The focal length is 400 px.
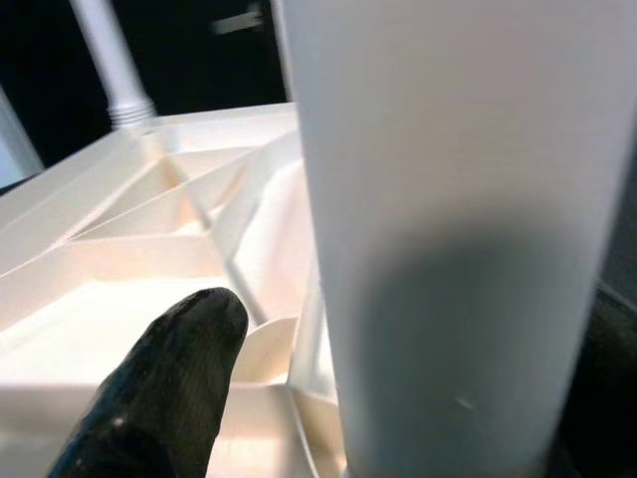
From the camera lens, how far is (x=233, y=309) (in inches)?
3.62

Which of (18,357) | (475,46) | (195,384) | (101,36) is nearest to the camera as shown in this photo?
(475,46)

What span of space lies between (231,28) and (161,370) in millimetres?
847

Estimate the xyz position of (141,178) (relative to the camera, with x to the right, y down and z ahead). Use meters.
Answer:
(-0.161, -0.050, 0.360)

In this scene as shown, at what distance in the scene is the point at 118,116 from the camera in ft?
1.571

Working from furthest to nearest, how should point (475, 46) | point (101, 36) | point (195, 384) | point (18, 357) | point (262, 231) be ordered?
point (101, 36), point (262, 231), point (18, 357), point (195, 384), point (475, 46)

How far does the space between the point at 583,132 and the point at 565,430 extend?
0.049 meters

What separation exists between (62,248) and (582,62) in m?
0.280

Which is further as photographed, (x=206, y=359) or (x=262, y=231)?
(x=262, y=231)

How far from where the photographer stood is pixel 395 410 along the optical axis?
0.061 m

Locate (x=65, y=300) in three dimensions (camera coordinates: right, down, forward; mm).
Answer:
(-148, 38, 231)

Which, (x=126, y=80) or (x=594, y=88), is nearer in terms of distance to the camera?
(x=594, y=88)

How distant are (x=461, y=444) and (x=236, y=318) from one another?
2.10 inches

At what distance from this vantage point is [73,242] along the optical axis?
0.824 ft

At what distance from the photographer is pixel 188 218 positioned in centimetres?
30.1

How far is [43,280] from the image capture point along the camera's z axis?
9.26 inches

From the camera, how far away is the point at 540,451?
64 mm

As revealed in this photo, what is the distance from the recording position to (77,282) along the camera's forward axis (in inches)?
9.42

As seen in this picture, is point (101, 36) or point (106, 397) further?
point (101, 36)

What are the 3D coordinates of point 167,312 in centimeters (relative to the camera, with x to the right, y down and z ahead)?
(-3.0, 1.5, 7.9)

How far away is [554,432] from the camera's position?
0.064 meters

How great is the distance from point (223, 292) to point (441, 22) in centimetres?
7.2

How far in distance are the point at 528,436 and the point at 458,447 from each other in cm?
1.1
